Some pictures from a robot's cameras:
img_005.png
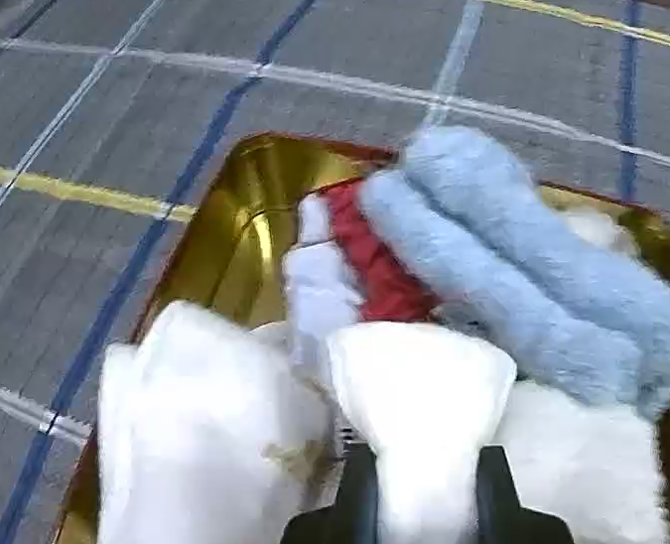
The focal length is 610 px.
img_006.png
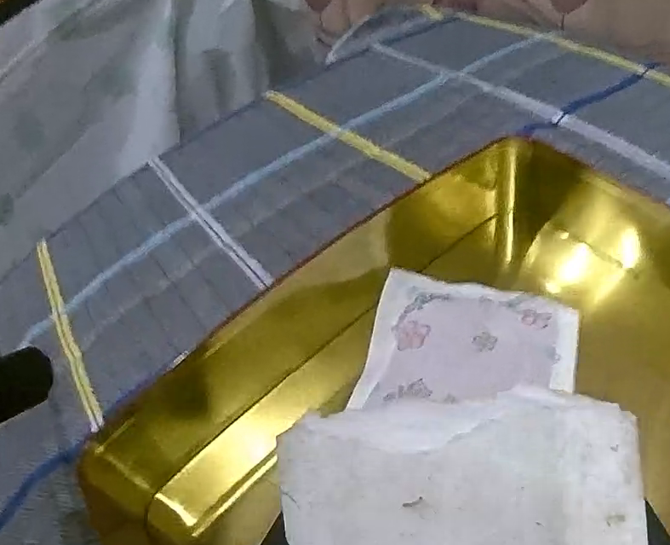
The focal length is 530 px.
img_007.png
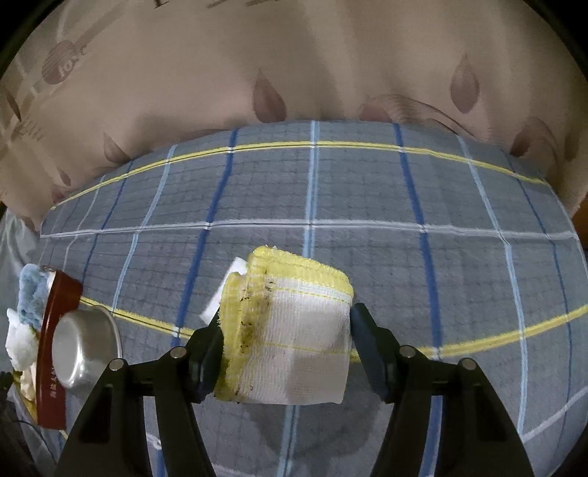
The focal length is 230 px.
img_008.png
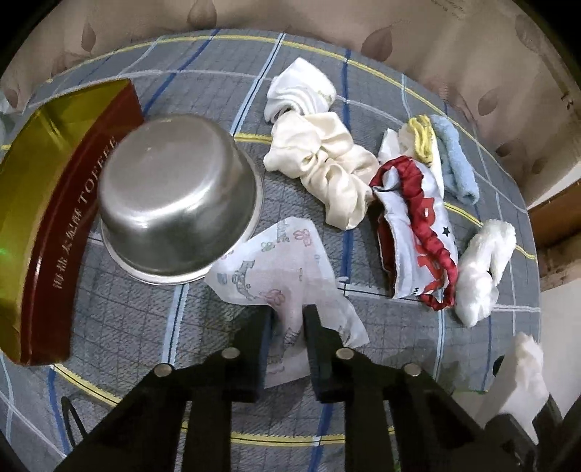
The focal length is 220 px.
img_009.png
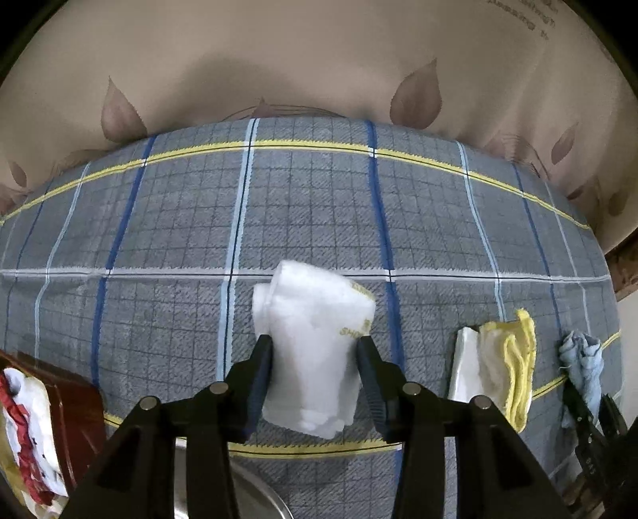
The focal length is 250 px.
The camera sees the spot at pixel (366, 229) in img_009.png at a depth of 17 cm.
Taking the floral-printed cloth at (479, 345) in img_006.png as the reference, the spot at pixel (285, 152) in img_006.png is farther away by 17 cm.
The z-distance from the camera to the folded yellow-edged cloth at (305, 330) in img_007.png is 10 cm.
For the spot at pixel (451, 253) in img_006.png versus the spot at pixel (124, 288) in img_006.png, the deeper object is the spot at pixel (124, 288) in img_006.png.
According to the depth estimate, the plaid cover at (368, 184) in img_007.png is 22 cm from the camera.
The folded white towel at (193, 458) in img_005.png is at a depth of 14 cm.
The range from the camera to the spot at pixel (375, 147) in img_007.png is 23 cm.
